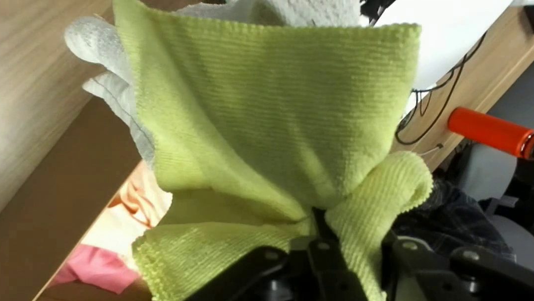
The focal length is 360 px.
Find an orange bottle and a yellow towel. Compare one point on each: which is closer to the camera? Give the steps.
Orange bottle: pixel (492, 131), depth ~ 99.7 cm
Yellow towel: pixel (278, 100), depth ~ 14.4 cm
Compare the depths: 14.4 < 99.7
Closer to the camera: yellow towel
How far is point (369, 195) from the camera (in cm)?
14.3
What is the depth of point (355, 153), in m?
0.14
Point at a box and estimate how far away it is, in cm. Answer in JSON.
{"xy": [41, 214], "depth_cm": 45.5}
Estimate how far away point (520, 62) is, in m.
1.19
